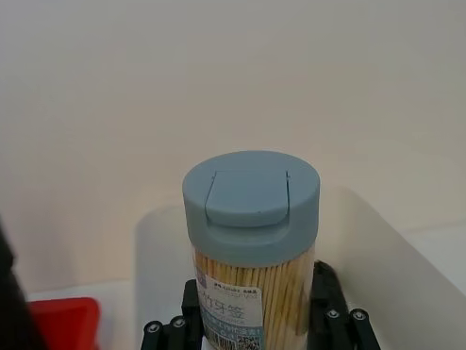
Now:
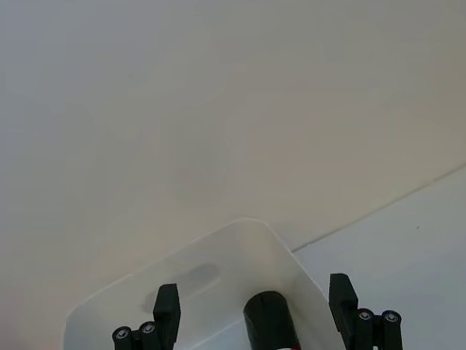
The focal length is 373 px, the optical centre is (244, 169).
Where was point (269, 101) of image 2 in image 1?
[381, 76]
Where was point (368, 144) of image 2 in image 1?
[447, 154]
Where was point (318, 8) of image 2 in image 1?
[455, 3]
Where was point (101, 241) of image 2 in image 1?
[182, 159]
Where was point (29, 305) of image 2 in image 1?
[90, 201]
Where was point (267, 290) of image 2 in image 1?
[320, 260]
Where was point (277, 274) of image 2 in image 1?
[340, 243]
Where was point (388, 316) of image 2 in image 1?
on the gripper
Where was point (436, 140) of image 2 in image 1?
out of view
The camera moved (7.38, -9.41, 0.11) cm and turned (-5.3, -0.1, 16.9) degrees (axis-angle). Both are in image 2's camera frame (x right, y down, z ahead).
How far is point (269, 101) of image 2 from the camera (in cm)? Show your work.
In image 1: (381, 76)
Lens distortion: small
With the camera's turn undone = (381, 76) rotated by (5.3, 0.1, -16.9) degrees = (347, 1)
Shift in y = 1 - 101 = -100 px
Pixels from centre = 1 - 169 = -168 px
Depth = (focal length * move down - pixels from centre * move ahead) / shift = (373 * (-9.41) - (-168) * 0.11) / (-100) = (-3509.93 - (-18.48)) / (-100) = -3491.45 / (-100) = 34.9 cm
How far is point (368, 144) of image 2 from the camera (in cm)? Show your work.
In image 1: (447, 154)
Lens distortion: small
With the camera's turn undone = (447, 154) rotated by (5.3, 0.1, -16.9) degrees = (433, 60)
Shift in y = 60 - 144 = -84 px
Pixels from centre = 60 - 169 = -109 px
Depth = (focal length * move down - pixels from centre * move ahead) / shift = (373 * (-9.41) - (-109) * 0.11) / (-84) = (-3509.93 - (-11.99)) / (-84) = -3497.94 / (-84) = 41.6 cm
